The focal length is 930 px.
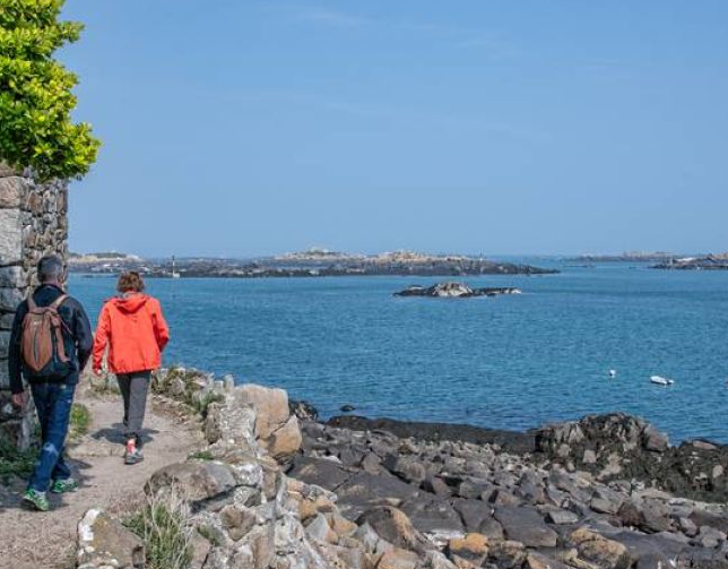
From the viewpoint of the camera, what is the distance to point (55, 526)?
8624mm

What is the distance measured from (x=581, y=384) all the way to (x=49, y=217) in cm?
4218

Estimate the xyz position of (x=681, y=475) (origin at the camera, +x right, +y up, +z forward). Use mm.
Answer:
(9469, -5717, 27936)

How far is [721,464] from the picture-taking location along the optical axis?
2823 centimetres

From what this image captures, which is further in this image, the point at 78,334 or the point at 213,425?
the point at 213,425

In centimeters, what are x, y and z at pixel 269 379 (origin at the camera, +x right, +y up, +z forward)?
(-510, -514, 5000)

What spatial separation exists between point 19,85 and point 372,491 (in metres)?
12.3

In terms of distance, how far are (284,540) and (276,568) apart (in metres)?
0.43

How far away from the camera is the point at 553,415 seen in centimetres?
4130

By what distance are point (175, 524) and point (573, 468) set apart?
23863 mm

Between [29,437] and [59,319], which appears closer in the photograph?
[59,319]

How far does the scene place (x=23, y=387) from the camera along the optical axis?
9.35 m

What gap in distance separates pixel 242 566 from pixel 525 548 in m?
8.63

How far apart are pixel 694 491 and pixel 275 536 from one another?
21073 millimetres

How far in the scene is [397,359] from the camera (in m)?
60.2

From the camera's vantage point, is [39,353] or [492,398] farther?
[492,398]

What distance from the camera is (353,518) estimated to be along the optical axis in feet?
51.4

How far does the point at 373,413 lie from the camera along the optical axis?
4057 centimetres

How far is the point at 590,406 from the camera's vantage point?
4416cm

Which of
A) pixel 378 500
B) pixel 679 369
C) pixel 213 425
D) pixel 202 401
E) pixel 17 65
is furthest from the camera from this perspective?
pixel 679 369

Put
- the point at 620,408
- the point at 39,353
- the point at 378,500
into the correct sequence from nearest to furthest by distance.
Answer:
the point at 39,353 → the point at 378,500 → the point at 620,408

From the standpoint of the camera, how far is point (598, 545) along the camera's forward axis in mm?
16255

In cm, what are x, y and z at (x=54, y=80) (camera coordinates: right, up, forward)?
(-268, 176, 802)
